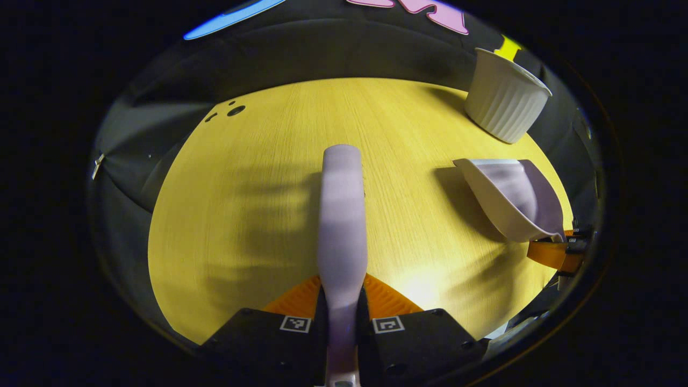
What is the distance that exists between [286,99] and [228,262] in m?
0.40

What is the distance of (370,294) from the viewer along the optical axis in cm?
10.1

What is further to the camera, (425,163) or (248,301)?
(425,163)

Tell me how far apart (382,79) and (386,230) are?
502 mm

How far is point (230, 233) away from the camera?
0.582ft

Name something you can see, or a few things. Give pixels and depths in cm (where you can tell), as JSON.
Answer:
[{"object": "bin", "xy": [504, 97]}, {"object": "small pale broom", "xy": [342, 215], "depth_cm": 11.6}, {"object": "yellow desktop", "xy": [258, 215], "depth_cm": 18.9}, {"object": "dustpan", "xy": [510, 196]}]

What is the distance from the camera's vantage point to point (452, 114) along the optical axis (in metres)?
0.31

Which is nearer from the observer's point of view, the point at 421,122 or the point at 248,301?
the point at 248,301

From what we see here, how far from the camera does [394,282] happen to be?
15.4 cm

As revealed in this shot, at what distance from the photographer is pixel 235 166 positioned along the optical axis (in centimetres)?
23.0

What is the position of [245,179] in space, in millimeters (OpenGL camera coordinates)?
(-140, 28, -217)

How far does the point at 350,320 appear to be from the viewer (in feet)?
0.28

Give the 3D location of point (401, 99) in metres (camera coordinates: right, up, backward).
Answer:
(0.136, 0.260, -0.329)

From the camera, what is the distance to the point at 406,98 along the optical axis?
1.100 ft

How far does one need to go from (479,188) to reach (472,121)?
0.30 meters

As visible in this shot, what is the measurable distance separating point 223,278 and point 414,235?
9.28 inches

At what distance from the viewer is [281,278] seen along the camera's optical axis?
0.15 m
